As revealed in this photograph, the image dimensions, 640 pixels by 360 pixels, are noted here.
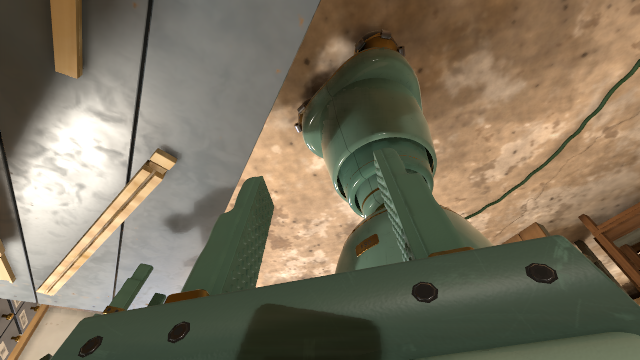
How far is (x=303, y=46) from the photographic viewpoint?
1138mm

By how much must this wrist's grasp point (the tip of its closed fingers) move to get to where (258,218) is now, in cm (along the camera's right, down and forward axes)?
(-2.8, 1.7, -2.1)

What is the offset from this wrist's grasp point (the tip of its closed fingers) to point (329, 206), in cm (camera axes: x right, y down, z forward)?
(5.6, 15.7, 162.0)

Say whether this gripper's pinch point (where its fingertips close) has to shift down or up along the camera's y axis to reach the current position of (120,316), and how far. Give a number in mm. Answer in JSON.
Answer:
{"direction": "down", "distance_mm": 32}

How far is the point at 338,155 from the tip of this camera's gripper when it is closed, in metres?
0.702

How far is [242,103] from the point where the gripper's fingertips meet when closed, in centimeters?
23.2

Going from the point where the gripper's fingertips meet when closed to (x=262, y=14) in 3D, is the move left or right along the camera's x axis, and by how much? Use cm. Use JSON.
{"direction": "left", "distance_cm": 5.5}

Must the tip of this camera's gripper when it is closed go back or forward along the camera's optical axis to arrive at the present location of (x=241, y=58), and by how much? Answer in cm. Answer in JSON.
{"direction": "forward", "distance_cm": 15.9}

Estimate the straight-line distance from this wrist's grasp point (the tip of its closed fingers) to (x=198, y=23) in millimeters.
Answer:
233

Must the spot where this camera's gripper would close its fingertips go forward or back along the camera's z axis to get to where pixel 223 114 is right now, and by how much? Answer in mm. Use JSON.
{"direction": "forward", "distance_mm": 203}

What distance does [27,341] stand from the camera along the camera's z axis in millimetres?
2203

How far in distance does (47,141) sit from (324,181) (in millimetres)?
1314

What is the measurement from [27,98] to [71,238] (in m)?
0.267

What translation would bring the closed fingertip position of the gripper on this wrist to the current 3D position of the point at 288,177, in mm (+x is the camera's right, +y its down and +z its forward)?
(-169, -13, 1442)

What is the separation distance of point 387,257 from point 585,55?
53.19 inches

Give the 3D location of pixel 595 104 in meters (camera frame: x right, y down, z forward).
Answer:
(1.281, -0.351, 1.391)

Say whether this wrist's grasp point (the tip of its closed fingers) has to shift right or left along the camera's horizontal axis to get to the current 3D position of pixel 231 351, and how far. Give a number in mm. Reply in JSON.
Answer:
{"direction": "left", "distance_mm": 17}

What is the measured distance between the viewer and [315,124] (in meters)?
1.075

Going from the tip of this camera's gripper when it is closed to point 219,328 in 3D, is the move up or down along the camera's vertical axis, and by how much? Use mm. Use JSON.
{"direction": "down", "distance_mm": 30}

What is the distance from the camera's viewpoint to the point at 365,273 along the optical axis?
0.209 ft
